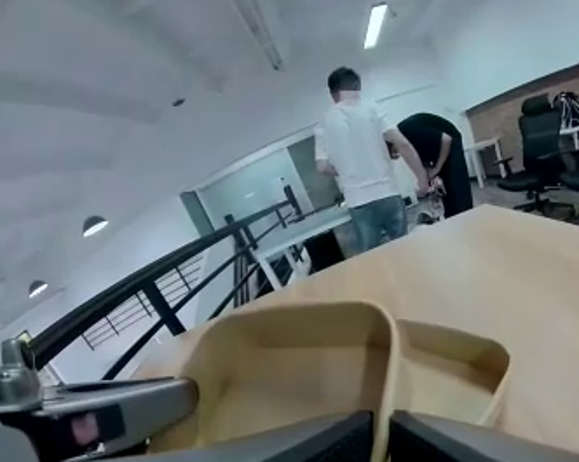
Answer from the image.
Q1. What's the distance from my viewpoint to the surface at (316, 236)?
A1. 2.95 meters

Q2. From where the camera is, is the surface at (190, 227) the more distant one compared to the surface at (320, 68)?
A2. Yes

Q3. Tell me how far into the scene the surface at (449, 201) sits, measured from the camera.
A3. 2.07 meters

